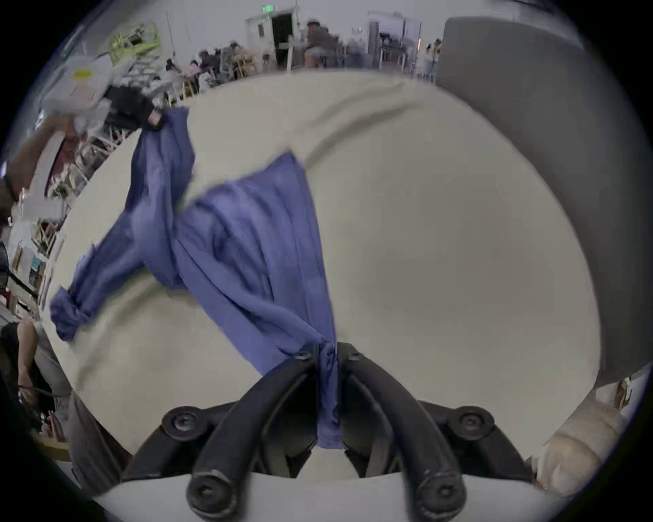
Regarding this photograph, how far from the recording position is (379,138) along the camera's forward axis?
27.5cm

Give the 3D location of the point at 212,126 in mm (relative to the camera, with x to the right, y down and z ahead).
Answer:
(-281, -333, 347)

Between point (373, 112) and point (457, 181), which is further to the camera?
point (373, 112)

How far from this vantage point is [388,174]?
0.904 feet

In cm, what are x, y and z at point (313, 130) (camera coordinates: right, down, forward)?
(-2.3, -22.7, 28.5)

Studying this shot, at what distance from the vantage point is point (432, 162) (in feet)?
0.857

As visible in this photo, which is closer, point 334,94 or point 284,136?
point 284,136

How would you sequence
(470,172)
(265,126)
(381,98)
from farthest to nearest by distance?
(381,98), (265,126), (470,172)

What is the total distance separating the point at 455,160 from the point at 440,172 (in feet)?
0.166

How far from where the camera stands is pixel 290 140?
27.5cm

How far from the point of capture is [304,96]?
1.328ft

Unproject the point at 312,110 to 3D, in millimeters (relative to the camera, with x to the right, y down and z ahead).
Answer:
(-30, -325, 335)

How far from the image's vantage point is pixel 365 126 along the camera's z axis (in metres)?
0.293

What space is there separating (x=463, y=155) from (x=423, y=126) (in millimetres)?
107

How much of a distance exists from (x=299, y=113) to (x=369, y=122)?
15.0cm

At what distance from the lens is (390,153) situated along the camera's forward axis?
270 millimetres

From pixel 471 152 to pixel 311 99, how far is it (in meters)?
0.404

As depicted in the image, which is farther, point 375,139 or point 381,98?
point 381,98

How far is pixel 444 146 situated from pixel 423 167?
0.300 feet

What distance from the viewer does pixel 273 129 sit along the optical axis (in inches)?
11.80

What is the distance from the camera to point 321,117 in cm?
31.2

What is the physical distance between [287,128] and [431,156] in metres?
0.257

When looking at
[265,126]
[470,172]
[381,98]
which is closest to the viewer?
[470,172]
